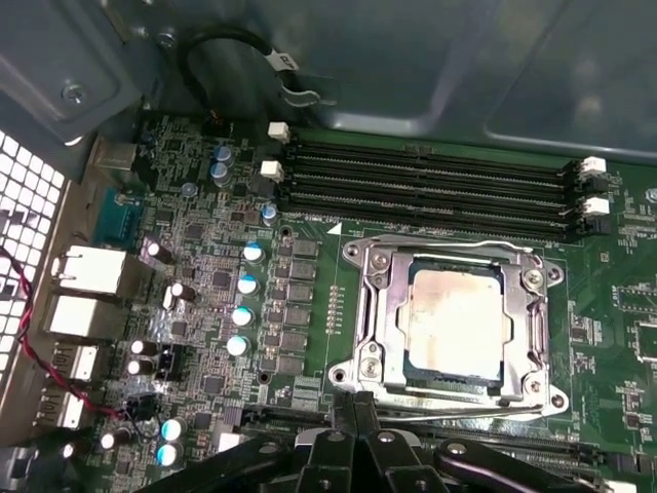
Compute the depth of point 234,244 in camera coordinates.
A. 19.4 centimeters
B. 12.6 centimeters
A
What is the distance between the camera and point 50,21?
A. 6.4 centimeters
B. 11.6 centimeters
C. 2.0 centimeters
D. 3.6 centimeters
B
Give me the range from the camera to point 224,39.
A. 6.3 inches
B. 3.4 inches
A
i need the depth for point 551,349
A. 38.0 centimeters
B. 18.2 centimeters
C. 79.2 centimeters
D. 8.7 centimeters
B
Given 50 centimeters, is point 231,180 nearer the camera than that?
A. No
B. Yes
B
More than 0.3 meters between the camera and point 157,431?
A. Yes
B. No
B
